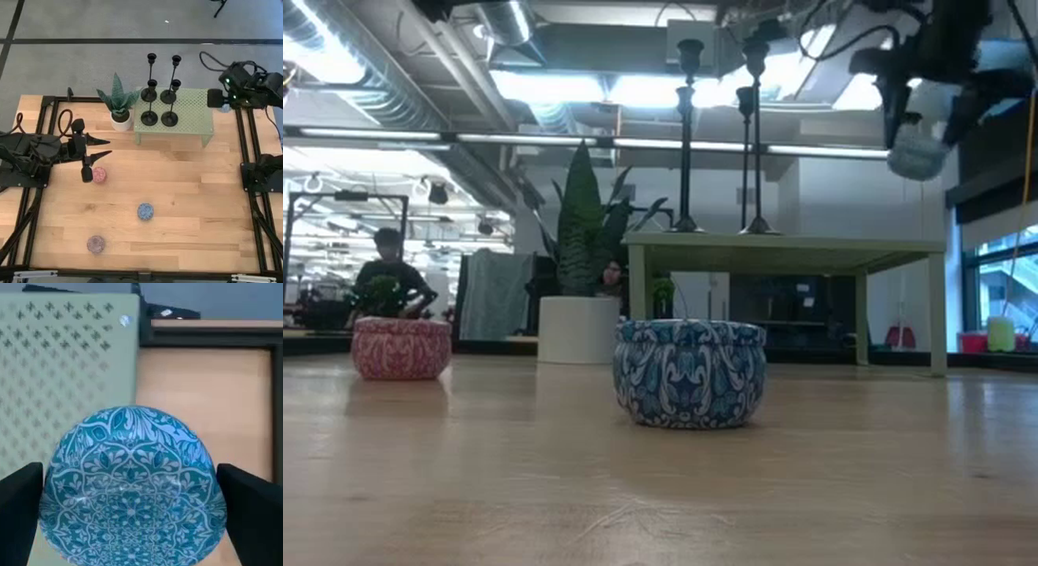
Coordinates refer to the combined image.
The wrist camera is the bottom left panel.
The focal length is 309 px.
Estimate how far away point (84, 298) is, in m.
0.24
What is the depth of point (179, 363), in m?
0.36
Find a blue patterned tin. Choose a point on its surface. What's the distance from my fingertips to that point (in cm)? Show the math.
Where the fingertips would meet: at (134, 477), depth ≈ 10.9 cm
Blue patterned tin: at (132, 492), depth ≈ 9.3 cm
Forward = object depth - fingertip depth = 9.3 - 10.9 = -1.6 cm
Right of the fingertips ≈ -0.2 cm
Down from the fingertips ≈ 0.2 cm
Total distance = √(forward² + right² + down²) = √((-1.6)² + (-0.2)² + 0.2²) = 1.6 cm
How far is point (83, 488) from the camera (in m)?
0.09
